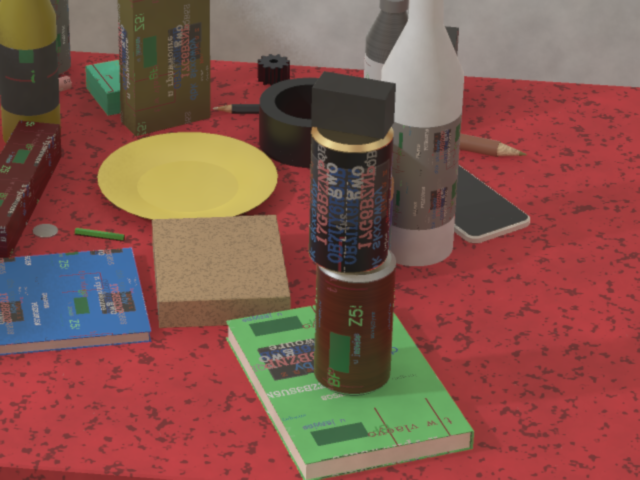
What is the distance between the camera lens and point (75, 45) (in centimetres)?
272.0

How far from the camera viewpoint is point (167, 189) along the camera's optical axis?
2.16 metres

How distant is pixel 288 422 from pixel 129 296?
24.6 cm

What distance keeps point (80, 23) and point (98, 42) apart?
0.03 metres

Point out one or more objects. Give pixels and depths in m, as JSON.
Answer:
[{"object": "gear", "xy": [273, 69], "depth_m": 2.345}, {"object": "coin", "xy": [45, 231], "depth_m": 2.087}]

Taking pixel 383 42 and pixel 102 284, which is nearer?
pixel 102 284

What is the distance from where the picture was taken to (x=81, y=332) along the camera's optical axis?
6.319ft

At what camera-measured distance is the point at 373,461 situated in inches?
70.35

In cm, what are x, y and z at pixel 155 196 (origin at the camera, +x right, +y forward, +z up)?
(-16.3, 214.4, 4.3)

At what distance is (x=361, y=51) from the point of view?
2688 millimetres

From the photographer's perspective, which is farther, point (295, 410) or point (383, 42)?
point (383, 42)

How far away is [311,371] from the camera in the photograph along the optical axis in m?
1.87

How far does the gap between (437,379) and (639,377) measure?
0.18m

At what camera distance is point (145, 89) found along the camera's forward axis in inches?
87.85

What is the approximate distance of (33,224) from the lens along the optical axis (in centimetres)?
210.2

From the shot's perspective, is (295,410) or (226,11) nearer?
(295,410)

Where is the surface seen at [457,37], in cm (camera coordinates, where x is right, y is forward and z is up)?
(14.7, 231.6, 21.6)

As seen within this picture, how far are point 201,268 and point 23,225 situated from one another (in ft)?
0.68
